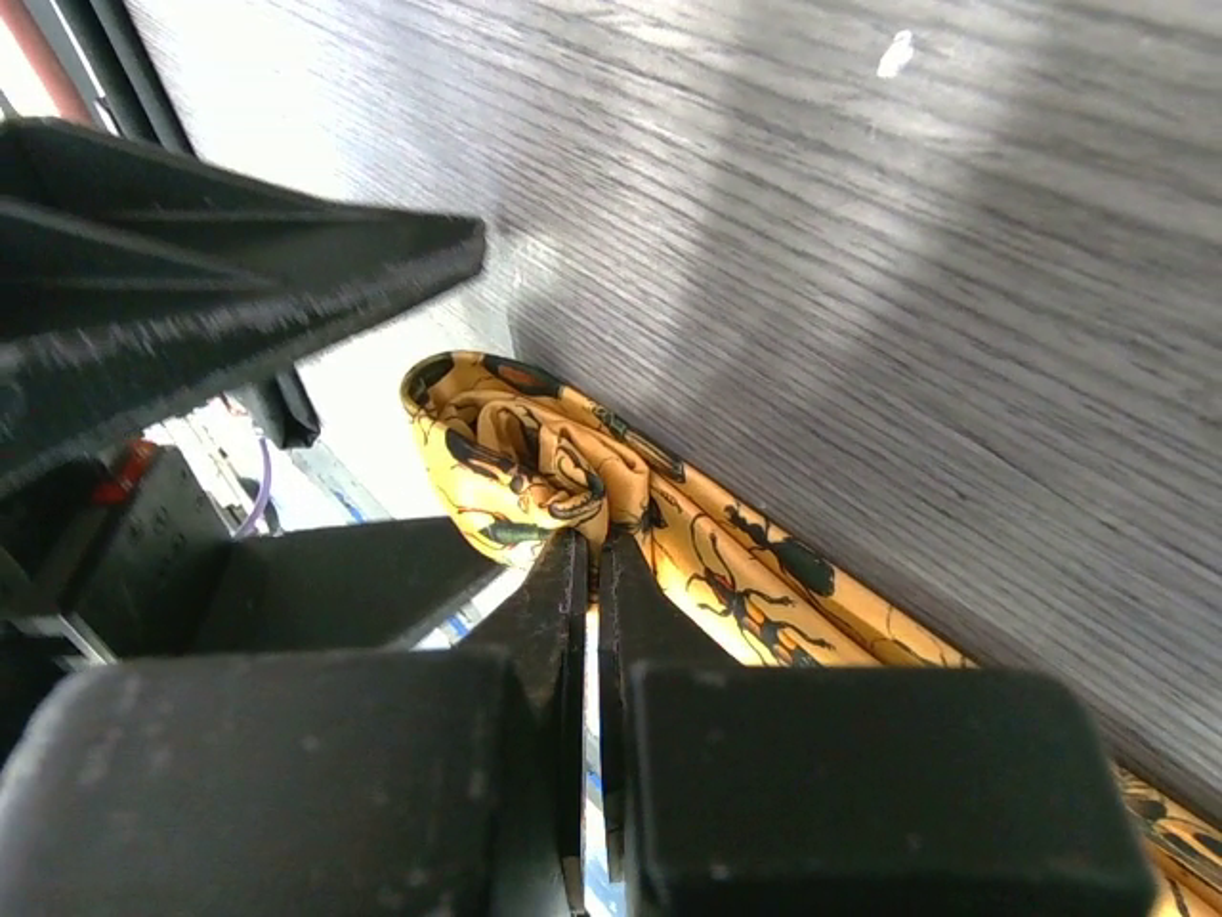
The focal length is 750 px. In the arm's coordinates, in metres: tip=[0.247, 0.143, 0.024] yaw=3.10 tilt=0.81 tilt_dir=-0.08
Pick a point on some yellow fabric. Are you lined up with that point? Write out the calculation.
Yellow fabric: pixel (527, 459)
Spot straight below the gripper: (655, 505)
Gap right in the picture ≈ -0.022 m
Gap up in the picture ≈ 0.008 m
Picture right, in the arm's axes = (cos(yaw), sin(yaw)) = (cos(3.10), sin(3.10)) = (-0.999, 0.042)
Picture up, in the arm's axes = (-sin(yaw), cos(yaw)) = (-0.042, -0.999)
Move = gap right × picture right + gap up × picture up = -0.022 × (-0.999, 0.042) + 0.008 × (-0.042, -0.999) = (0.022, -0.009) m
Target = tip + move = (0.247, 0.143) + (0.022, -0.009) = (0.269, 0.134) m
Distance to move = √(0.022² + (-0.009)²) = 0.024 m
Lined up (within 0.02 m)? 0.024 ≥ 0.02, so no
